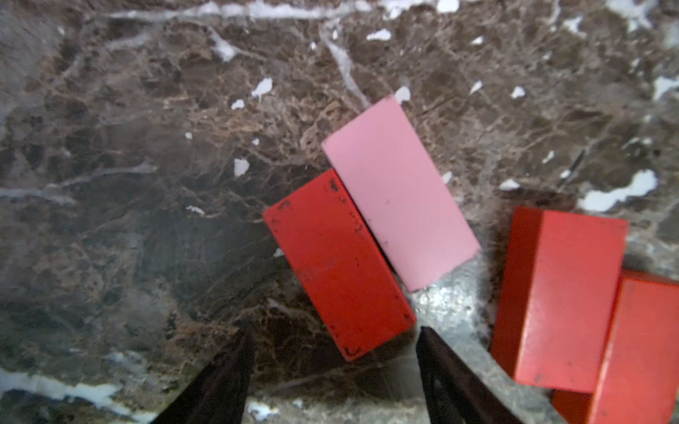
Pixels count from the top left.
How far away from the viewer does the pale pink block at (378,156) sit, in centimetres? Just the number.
8.1
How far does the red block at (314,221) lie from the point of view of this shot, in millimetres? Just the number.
83
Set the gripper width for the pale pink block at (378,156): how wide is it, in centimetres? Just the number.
2.9
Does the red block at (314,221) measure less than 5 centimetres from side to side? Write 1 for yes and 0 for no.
1
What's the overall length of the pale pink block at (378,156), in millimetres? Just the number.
59
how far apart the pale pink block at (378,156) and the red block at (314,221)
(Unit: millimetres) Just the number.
30
